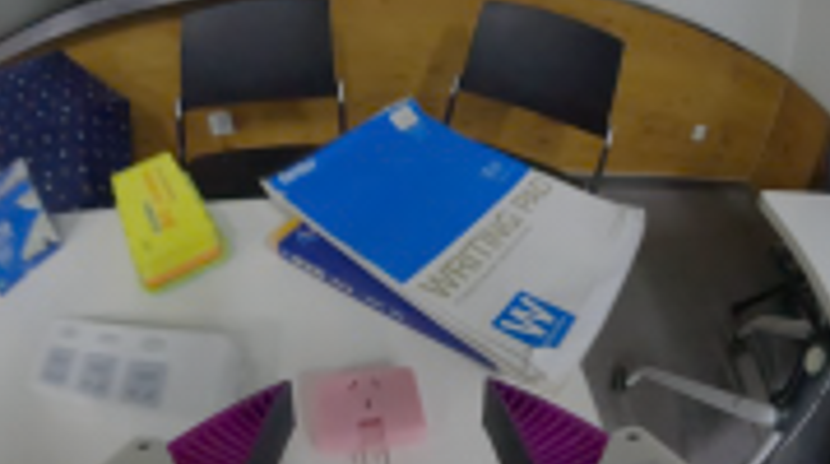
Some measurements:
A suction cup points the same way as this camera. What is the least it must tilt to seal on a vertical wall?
approximately 42°
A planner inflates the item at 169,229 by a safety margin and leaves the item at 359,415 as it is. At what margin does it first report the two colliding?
approximately 0.144 metres
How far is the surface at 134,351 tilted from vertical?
approximately 88°
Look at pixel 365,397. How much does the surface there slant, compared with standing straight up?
approximately 87°
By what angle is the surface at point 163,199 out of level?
approximately 0°
